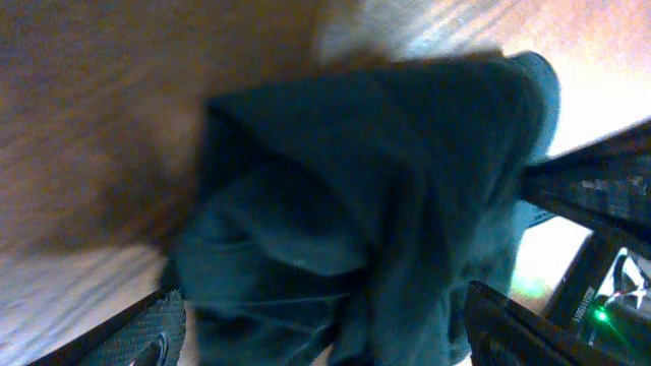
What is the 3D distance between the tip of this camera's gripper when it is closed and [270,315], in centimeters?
3.7

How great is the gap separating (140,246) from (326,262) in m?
0.059

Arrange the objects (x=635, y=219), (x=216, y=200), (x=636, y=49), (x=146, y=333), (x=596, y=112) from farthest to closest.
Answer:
(x=636, y=49)
(x=596, y=112)
(x=635, y=219)
(x=216, y=200)
(x=146, y=333)

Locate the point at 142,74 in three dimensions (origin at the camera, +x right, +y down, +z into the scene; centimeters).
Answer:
(-5.3, -3.1, 9.4)

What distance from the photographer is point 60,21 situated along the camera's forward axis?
0.268 feet

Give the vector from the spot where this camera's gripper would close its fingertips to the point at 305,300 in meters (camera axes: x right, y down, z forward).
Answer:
(-0.007, 0.010, 0.029)

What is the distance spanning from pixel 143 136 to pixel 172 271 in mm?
45

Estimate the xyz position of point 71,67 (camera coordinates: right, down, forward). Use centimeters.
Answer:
(-6.6, -3.0, 8.5)

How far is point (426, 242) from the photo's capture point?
0.387 feet

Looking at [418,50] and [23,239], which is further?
[418,50]

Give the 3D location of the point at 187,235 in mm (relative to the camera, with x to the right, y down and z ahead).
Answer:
(-45, 17, 107)

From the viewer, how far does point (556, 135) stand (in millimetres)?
268

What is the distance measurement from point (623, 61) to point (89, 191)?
0.447 metres

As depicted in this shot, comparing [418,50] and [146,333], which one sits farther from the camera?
[418,50]

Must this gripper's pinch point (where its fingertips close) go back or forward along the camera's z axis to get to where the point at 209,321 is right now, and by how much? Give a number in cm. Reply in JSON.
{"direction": "forward", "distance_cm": 2.2}

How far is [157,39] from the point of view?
0.310 feet

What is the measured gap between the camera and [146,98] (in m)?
0.096

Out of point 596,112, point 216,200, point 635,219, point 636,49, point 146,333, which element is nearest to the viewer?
point 146,333

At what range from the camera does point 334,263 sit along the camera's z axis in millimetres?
112

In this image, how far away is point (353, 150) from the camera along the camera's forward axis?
0.110 m

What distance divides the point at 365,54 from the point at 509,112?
0.222 feet

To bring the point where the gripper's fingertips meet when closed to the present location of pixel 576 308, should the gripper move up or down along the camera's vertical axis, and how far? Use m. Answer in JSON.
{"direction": "down", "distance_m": 0.097}

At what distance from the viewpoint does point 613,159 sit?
0.419 feet

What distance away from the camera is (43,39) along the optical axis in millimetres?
81

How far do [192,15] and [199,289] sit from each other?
8.7 cm

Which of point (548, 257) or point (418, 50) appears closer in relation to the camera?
point (418, 50)

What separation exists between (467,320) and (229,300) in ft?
0.254
